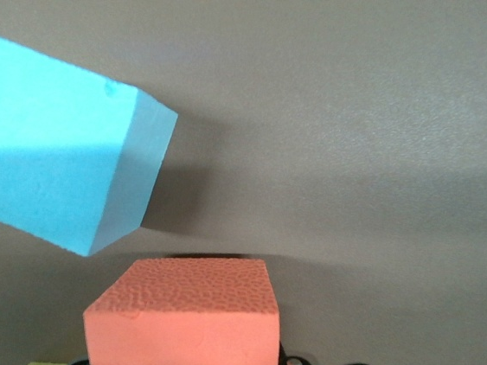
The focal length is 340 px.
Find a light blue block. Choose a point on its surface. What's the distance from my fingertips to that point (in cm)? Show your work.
Where the fingertips would meet: at (199, 330), depth ≈ 16.4 cm
Light blue block: at (59, 146), depth ≈ 10.9 cm
Ahead = object depth - fingertip depth = 10.9 - 16.4 = -5.5 cm
Right of the fingertips ≈ -4.3 cm
Down from the fingertips ≈ -8.0 cm
Straight-line distance = √(ahead² + right² + down²) = √((-5.5)² + (-4.3)² + (-8.0)²) = 10.6 cm
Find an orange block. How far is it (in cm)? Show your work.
Position in the image: (197, 319)
Edges: (84, 316), (278, 323)
Size in the image = √((278 - 84)² + (323 - 316)²) = 194 px
True size ≈ 5.8 cm
Depth = focal length · true size / size in the image = 340 · 5.8 / 194 = 10.2 cm
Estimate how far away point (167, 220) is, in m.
0.174
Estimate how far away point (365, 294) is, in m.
0.171
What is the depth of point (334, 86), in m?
0.158
